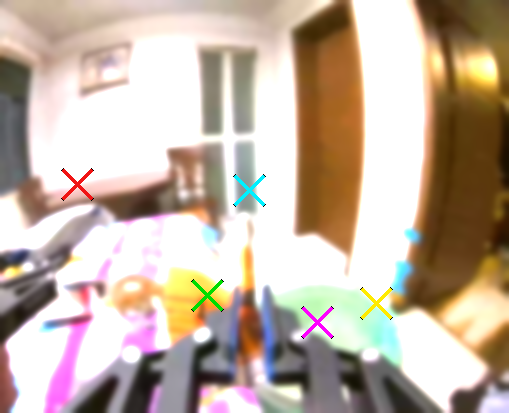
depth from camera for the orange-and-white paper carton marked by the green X It's roughly 11.9cm from the lens.
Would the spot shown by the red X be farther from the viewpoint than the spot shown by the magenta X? yes
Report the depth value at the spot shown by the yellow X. Its depth is about 33.1cm.
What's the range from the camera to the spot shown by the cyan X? The depth is 278.2cm.
